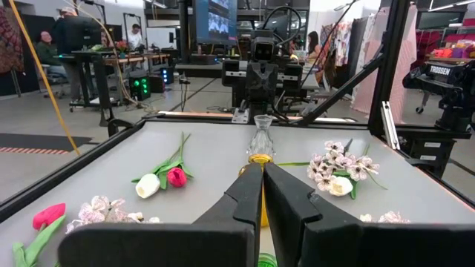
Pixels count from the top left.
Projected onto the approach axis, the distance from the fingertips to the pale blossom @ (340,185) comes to 25.4 cm.
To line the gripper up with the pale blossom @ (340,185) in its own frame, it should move 15.8 cm right and 15.9 cm down.
